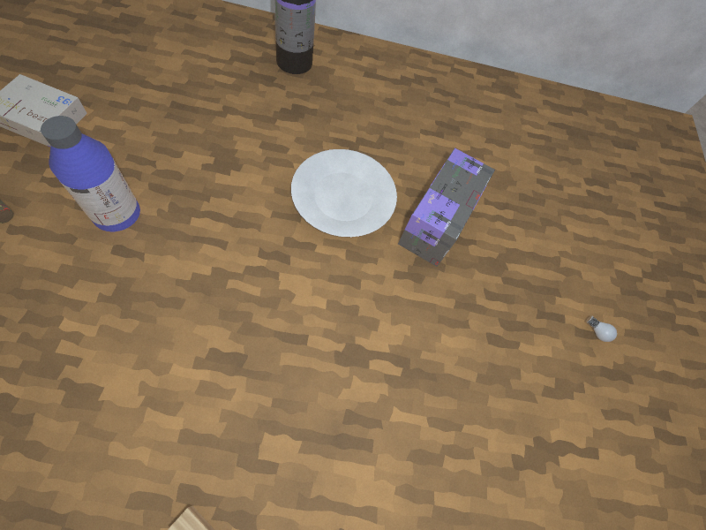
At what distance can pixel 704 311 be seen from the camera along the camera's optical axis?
1.914 ft

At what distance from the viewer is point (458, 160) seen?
21.38 inches

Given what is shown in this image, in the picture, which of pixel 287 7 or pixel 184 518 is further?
pixel 287 7

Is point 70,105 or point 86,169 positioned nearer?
point 86,169

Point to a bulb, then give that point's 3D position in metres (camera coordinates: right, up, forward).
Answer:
(602, 329), at (0.318, -0.083, 0.526)

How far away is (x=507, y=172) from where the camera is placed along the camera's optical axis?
647mm

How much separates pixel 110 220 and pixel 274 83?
335mm

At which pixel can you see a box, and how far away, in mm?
[446,207], 506 mm

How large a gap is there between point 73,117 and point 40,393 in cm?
36.8

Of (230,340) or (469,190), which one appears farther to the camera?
(469,190)

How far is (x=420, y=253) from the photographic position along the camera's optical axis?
0.551 metres

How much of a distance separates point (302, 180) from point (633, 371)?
0.499 metres

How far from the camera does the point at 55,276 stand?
1.572ft

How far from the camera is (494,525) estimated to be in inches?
16.89

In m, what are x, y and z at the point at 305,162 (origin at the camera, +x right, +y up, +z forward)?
(-0.066, 0.145, 0.580)

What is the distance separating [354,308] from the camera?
0.512 metres

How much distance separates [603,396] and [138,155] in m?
0.682

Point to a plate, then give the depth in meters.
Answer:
[343,193], 0.582 meters

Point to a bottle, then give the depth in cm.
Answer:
(90, 175), 42.5 cm

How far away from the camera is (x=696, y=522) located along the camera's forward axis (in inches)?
18.02

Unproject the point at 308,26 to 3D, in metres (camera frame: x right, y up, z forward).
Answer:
(-0.066, 0.354, 0.612)
